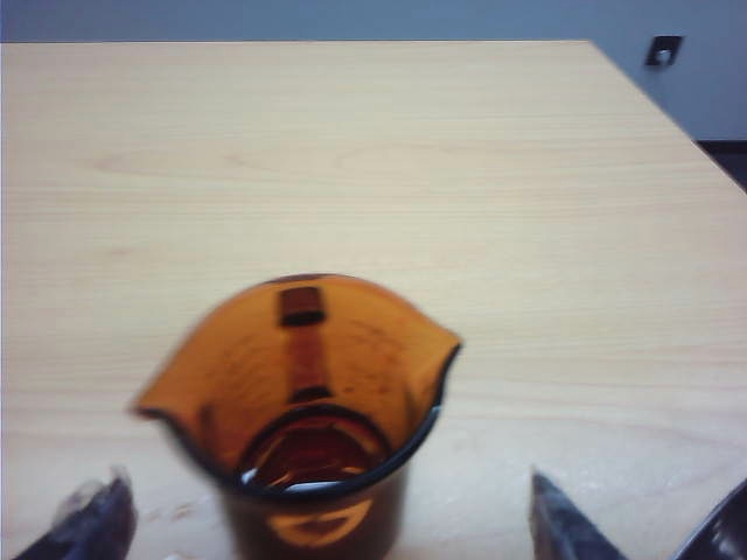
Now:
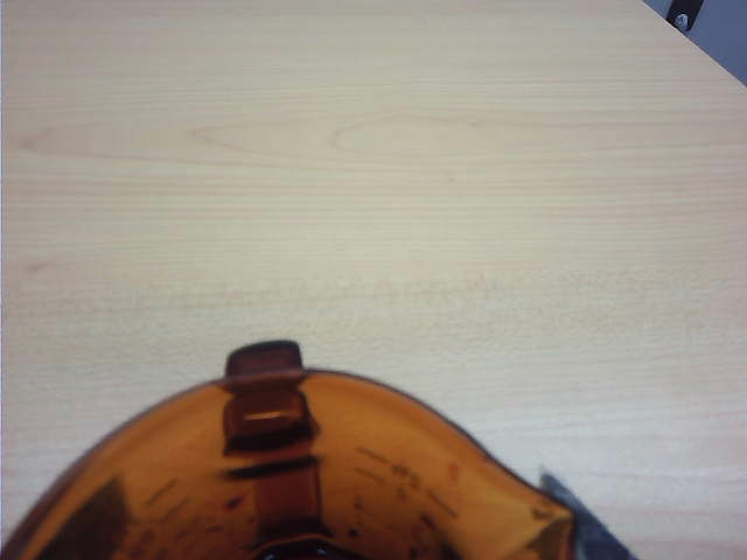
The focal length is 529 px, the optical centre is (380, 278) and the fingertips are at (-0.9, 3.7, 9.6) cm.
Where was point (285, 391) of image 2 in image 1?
[313, 290]
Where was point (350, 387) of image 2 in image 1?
[346, 282]
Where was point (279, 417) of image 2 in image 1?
[306, 310]
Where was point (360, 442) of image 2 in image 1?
[351, 316]
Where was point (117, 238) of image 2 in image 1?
[174, 232]
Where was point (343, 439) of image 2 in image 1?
[342, 316]
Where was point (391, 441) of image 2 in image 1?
[369, 311]
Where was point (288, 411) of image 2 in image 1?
[311, 306]
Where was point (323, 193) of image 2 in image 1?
[329, 200]
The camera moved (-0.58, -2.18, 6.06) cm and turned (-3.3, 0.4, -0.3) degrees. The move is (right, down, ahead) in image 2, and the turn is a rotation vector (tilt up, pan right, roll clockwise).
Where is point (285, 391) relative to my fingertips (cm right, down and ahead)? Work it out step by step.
Match in image 1: (313, 290)
Lens distortion: small
Without the rotation = (313, 290) rotated by (3.3, -0.4, 0.3) degrees = (309, 259)
Disparity in y = 259 − 391 = -132 px
Pixels from centre = 259 − 278 = -19 px
Depth = (focal length × move down − pixels from centre × move ahead) / disparity = (529 × (-2.18) − (-19) × 6.06) / (-132) = (-1153.22 − (-115.14)) / (-132) = -1038.08 / (-132) = 7.9 cm
Right of the camera = (x − centre x) × depth / focal length = (285 − 380) × 7.9 / 529 = -1.4 cm
Down from the camera = (y − centre y) × depth / focal length = (391 − 278) × 7.9 / 529 = 1.7 cm
From the fingertips = (right, down, depth) − fingertips = (-1.4, 1.7, 7.9) − (-0.9, 3.7, 9.6) = (-0.5, -2.0, -1.7) cm
Would closing now pinch that exact spot? no
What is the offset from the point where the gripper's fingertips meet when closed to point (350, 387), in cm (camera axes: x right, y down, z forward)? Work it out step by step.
Match in image 1: (346, 282)
Lens distortion: small
Without the rotation = (346, 282) rotated by (3.3, -0.4, 0.3) degrees = (342, 251)
Disparity in y = 251 − 387 = -136 px
Pixels from centre = 251 − 278 = -27 px
Depth = (focal length × move down − pixels from centre × move ahead) / disparity = (529 × (-2.18) − (-27) × 6.06) / (-136) = (-1153.22 − (-163.62)) / (-136) = -989.6 / (-136) = 7.3 cm
Right of the camera = (x − centre x) × depth / focal length = (350 − 380) × 7.3 / 529 = -0.4 cm
Down from the camera = (y − centre y) × depth / focal length = (387 − 278) × 7.3 / 529 = 1.5 cm
From the fingertips = (right, down, depth) − fingertips = (-0.4, 1.5, 7.3) − (-0.9, 3.7, 9.6) = (0.5, -2.2, -2.3) cm
Would closing now pinch that exact spot? no
